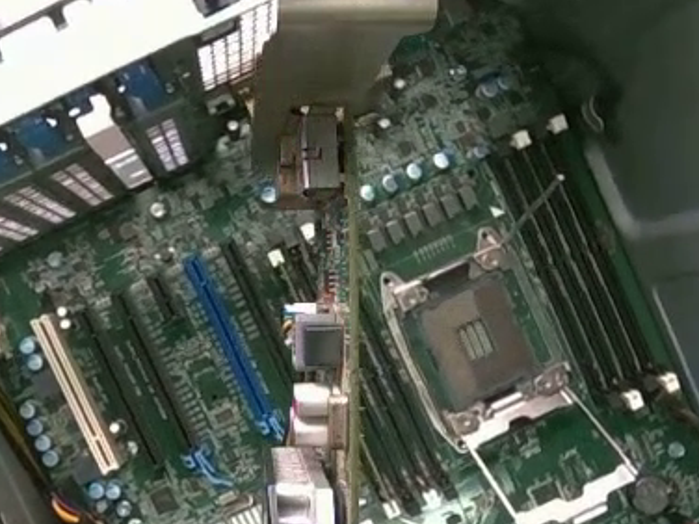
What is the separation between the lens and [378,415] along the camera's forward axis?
37.7cm

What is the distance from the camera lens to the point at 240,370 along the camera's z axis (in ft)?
1.190

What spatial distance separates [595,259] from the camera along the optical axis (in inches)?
15.71

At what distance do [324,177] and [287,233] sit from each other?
0.244 metres

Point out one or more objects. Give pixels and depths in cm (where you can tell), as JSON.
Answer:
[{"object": "gpu", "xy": [320, 407]}, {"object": "motherboard", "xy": [151, 333], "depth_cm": 36.6}]

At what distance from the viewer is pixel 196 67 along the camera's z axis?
306 mm

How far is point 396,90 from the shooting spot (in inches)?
15.43

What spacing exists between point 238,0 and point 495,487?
242mm

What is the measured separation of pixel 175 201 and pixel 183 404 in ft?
0.342

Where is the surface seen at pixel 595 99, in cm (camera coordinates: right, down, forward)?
(11.7, -7.7, 37.8)

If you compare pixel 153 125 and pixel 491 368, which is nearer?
pixel 153 125

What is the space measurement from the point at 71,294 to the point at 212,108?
118 mm

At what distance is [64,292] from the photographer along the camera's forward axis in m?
0.362

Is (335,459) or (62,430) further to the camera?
(62,430)

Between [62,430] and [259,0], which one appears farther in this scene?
[62,430]

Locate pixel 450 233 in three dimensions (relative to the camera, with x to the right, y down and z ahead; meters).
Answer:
(0.051, -0.014, 0.391)

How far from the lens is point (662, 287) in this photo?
38.9cm

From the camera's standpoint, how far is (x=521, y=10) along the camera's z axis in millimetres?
399
